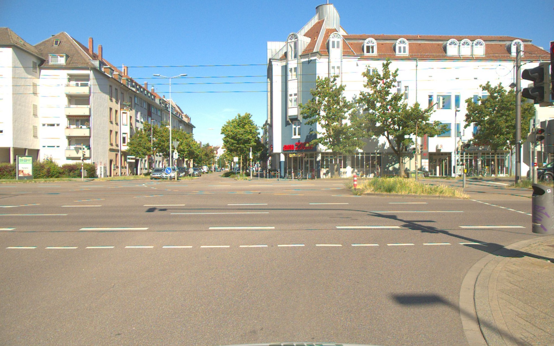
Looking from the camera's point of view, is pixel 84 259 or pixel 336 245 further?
pixel 336 245

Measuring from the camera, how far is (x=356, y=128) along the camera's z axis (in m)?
44.7

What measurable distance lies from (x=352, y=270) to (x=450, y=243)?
299cm

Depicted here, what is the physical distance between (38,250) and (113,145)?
66.4 meters

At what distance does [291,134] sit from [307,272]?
164 ft

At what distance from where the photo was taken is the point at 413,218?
41.0ft

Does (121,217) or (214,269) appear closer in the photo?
(214,269)

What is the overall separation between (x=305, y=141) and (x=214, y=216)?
42117 mm

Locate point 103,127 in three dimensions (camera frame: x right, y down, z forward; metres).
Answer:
(-25.32, -5.78, 66.33)

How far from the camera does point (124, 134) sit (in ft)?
248

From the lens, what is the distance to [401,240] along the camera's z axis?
30.4 ft

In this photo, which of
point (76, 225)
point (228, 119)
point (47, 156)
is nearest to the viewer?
point (76, 225)

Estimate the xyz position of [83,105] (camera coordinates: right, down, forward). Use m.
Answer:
(-26.81, -8.37, 63.05)

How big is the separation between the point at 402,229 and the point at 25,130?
192ft

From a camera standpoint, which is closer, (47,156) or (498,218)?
(498,218)

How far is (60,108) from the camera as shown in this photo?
61655 millimetres

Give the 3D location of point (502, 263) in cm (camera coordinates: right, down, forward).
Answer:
(334, 134, 704)

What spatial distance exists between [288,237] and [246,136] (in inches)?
2416

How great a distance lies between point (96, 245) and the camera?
28.4 ft

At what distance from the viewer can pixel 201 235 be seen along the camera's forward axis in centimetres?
998

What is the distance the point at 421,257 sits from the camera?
755 cm

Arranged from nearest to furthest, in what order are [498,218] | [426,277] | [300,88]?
1. [426,277]
2. [498,218]
3. [300,88]

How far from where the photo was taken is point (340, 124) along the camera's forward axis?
4765cm
